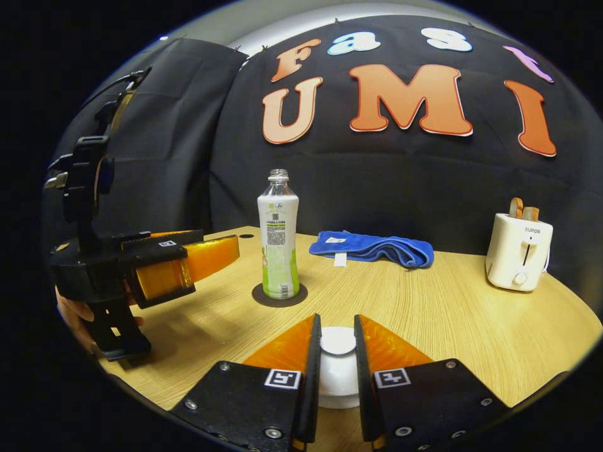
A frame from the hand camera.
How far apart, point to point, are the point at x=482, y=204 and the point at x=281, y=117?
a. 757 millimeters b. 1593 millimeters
a.
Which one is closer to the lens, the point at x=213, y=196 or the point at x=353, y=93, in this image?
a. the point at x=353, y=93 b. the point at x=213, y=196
a.
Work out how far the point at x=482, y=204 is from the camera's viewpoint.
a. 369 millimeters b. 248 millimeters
a.
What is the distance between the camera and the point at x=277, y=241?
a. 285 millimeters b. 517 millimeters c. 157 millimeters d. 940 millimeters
a.
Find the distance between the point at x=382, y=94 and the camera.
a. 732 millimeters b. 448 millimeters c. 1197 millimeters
b.
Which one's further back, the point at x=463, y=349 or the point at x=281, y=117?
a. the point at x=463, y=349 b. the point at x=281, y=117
b.
